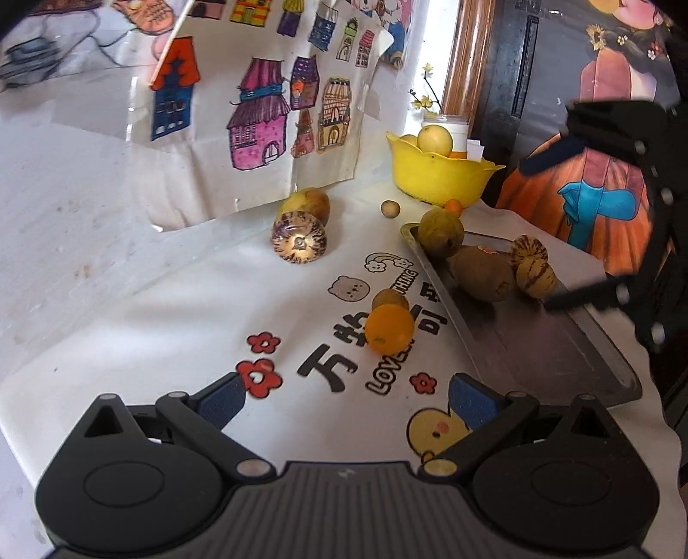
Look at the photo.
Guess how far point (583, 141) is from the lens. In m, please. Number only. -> 0.150
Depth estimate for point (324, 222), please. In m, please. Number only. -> 0.336
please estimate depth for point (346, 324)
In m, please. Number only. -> 0.237
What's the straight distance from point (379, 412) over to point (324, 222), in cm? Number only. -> 22.2
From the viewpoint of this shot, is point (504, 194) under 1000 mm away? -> Yes
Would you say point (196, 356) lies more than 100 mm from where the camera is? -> Yes
